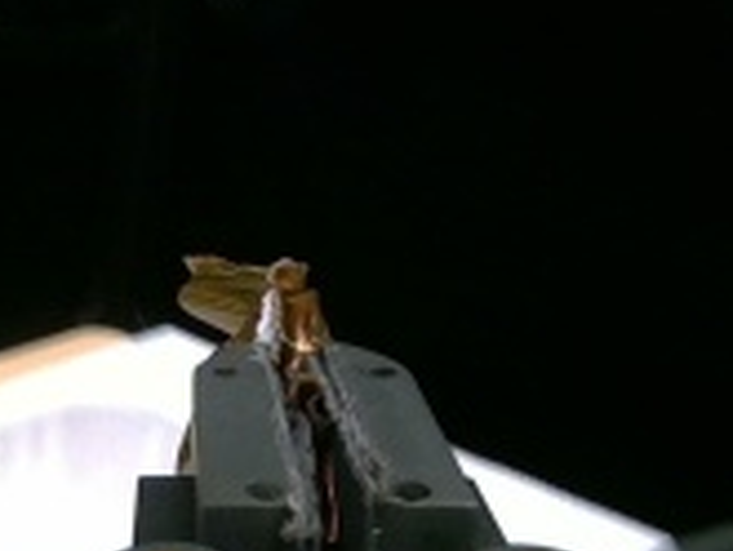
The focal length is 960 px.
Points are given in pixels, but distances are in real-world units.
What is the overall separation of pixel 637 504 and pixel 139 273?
0.85m

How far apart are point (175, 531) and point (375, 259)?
1.39 meters

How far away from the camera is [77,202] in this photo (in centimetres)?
154.8

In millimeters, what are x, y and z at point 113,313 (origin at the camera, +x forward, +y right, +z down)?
(1608, -435, 64)

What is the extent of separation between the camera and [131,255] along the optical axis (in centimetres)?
158.3

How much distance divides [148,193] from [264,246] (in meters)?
0.22

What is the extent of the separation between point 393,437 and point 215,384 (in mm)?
24

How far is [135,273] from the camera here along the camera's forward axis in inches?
62.92

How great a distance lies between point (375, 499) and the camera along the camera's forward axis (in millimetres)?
79

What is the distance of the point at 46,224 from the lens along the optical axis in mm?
1527

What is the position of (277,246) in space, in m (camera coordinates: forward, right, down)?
(1.547, -0.147, -0.045)

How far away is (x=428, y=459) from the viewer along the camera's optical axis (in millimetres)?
87

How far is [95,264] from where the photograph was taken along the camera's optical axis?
1.62m

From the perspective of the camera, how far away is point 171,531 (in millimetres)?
84

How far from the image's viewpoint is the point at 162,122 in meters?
1.56

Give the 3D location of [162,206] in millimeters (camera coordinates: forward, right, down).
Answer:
(1616, -349, -117)
